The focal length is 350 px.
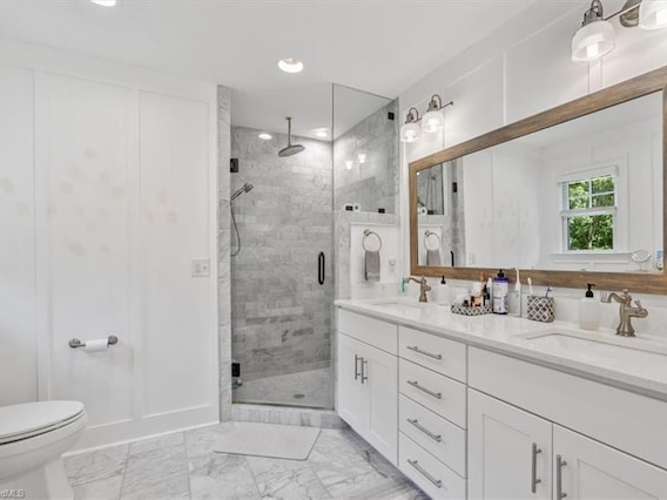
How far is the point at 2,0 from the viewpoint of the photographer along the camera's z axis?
1763 mm

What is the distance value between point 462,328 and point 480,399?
0.93 ft

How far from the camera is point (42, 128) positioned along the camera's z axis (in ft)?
7.08

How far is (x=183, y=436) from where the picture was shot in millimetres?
2389

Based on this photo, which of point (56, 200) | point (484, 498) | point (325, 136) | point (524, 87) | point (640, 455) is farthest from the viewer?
point (325, 136)

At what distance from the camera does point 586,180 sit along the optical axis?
1.47m

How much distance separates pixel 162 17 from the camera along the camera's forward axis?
6.08ft

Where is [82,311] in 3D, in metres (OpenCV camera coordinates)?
(-1.56, 0.39, 2.25)

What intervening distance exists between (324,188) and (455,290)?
1.97m

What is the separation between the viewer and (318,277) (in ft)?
11.2

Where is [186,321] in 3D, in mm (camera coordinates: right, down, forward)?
(-1036, 503, 2510)

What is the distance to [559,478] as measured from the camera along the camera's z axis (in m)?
1.03

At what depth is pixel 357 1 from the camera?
170 centimetres

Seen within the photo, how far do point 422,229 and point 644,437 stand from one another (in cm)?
175

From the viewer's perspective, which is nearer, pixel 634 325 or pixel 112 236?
pixel 634 325

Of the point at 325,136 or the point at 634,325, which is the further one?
the point at 325,136

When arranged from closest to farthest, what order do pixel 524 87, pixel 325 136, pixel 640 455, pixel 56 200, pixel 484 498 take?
pixel 640 455 → pixel 484 498 → pixel 524 87 → pixel 56 200 → pixel 325 136

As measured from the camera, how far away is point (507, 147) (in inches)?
72.8

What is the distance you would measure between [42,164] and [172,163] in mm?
692

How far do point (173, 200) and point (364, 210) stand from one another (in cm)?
137

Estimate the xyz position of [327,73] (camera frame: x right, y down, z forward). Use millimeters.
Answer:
(-39, -1225, 2409)

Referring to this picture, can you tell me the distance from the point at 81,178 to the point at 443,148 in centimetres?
232

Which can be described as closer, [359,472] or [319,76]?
[359,472]
